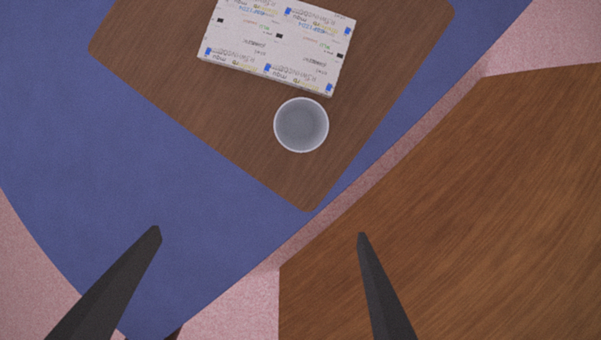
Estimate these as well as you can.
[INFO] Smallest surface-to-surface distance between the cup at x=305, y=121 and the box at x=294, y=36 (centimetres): 1.7
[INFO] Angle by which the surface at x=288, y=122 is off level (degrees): 1
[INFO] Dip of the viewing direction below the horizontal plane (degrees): 79
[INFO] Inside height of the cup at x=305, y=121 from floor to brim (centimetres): 5.2
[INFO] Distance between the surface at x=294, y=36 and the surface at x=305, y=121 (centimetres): 9.2
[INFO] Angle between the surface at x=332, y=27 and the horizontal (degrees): 0
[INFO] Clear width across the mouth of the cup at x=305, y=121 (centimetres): 4.7
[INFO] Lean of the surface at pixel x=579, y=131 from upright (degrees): 0
